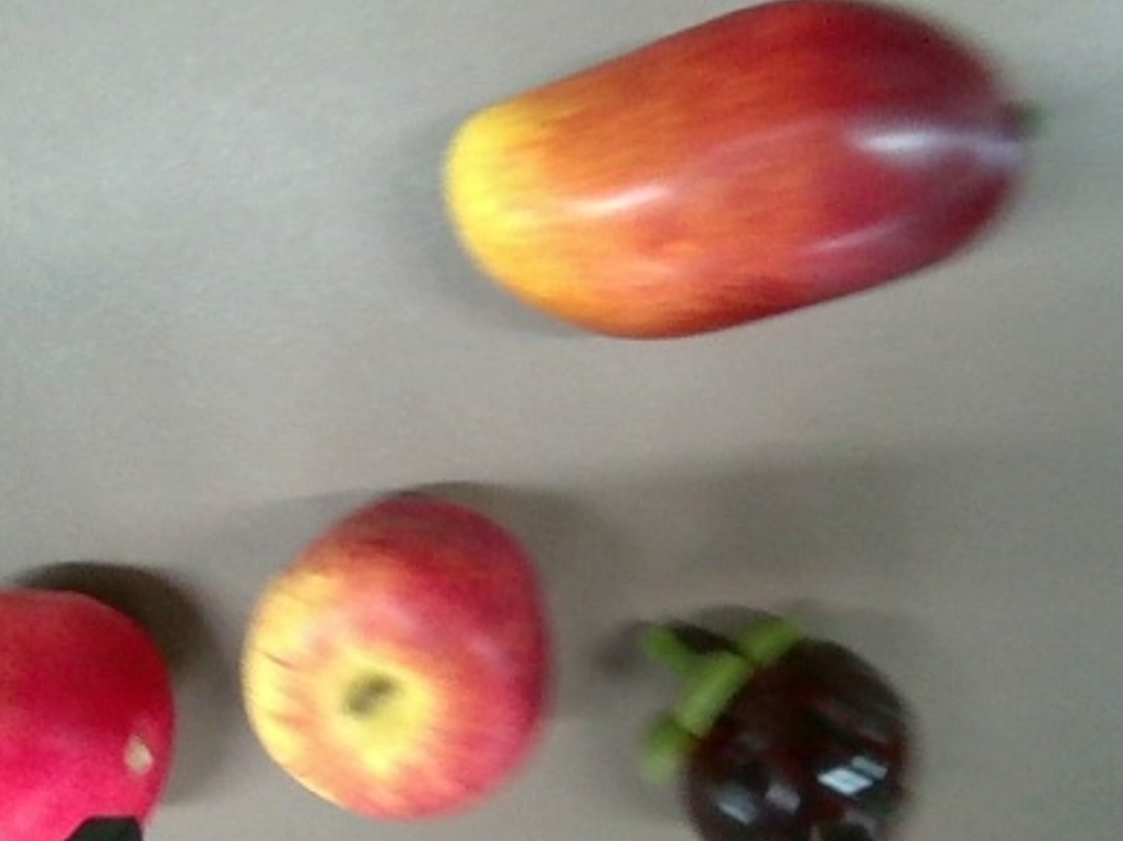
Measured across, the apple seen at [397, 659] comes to 7.4cm.
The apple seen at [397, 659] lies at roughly 24.5cm from the camera.
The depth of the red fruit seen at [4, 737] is 25.5cm.
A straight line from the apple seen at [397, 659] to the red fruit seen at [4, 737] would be 9.4cm long.
